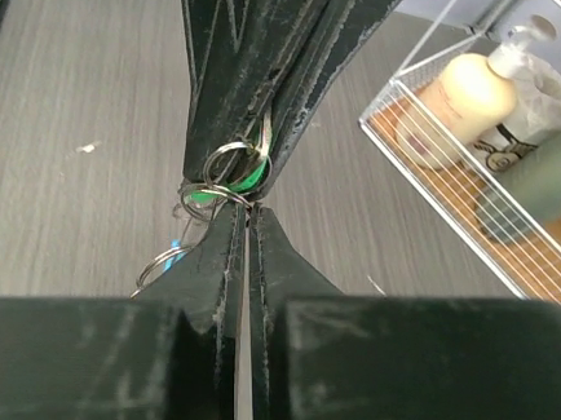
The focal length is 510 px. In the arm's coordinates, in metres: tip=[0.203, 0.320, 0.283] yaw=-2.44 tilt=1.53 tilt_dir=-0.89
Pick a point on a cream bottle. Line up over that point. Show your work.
Cream bottle: pixel (473, 94)
Going straight down, the gripper lands at: (117, 400)
Offset right in the picture: about 0.274 m
Offset up in the picture: about 0.264 m
Picture right, in the arm's axes = (cos(yaw), sin(yaw)) = (cos(-2.44), sin(-2.44)) = (-0.764, -0.645)
Picture up, in the arm's axes = (-sin(yaw), cos(yaw)) = (0.645, -0.764)
Move = offset right * picture right + offset up * picture up = 0.274 * (-0.764, -0.645) + 0.264 * (0.645, -0.764) = (-0.039, -0.378) m
New position = tip + move = (0.203, 0.320) + (-0.039, -0.378) = (0.164, -0.058) m
Length of the move = sqrt((-0.039)^2 + (-0.378)^2) = 0.380 m
Lined up to begin with (within 0.02 m)? 0.380 >= 0.02, so no
